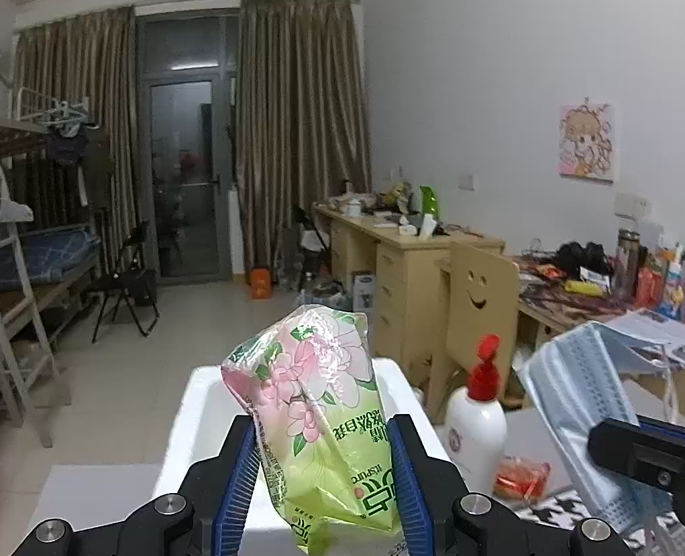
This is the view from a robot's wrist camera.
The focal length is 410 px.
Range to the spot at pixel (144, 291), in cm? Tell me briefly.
The camera sees the spot at pixel (144, 291) at a depth of 299.0cm.
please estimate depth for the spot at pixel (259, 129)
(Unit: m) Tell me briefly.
The range from the camera to the spot at pixel (259, 129) is 3.453m.
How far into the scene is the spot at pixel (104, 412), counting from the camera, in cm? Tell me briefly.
In camera coordinates, the spot at pixel (104, 412) has a depth of 168.5cm.
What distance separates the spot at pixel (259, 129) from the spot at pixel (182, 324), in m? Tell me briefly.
The estimated distance from the spot at pixel (182, 324) to the spot at pixel (259, 129) is 1.827m.
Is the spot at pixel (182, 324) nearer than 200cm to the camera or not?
no
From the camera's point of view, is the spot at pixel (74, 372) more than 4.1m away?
no
